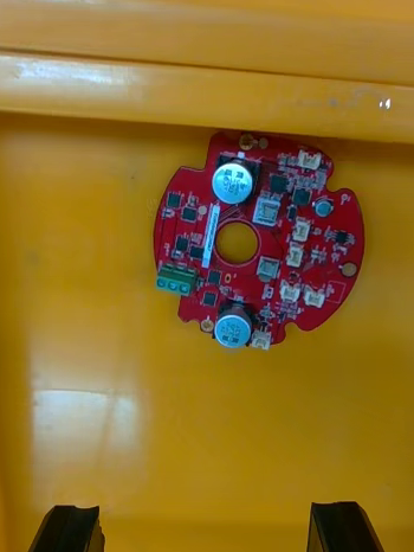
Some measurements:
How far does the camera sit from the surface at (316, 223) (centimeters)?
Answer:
around 19.6 centimeters
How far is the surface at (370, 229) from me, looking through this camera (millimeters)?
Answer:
around 209 millimeters
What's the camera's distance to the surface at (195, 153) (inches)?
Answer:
around 7.8 inches
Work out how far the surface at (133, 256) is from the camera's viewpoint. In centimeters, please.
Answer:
around 21.4 centimeters
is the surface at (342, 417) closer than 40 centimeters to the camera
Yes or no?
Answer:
yes
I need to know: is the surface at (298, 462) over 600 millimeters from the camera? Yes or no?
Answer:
no
